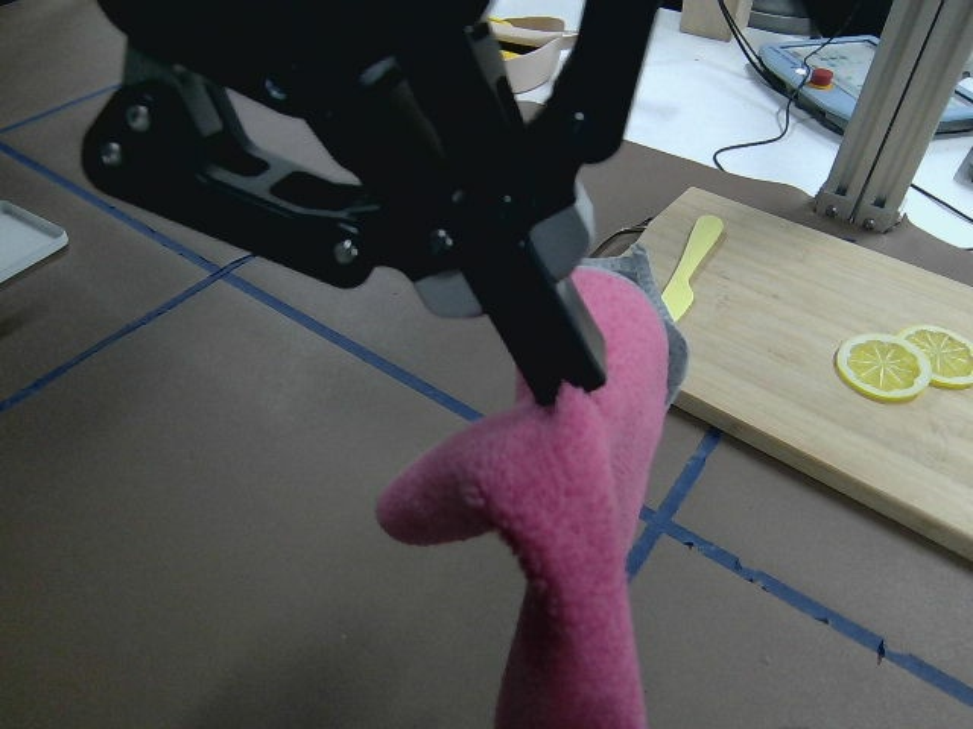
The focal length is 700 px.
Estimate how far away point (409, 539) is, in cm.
21.7
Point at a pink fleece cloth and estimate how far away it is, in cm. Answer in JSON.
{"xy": [602, 433], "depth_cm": 18.9}
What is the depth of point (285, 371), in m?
0.499
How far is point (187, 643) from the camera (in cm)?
35.9
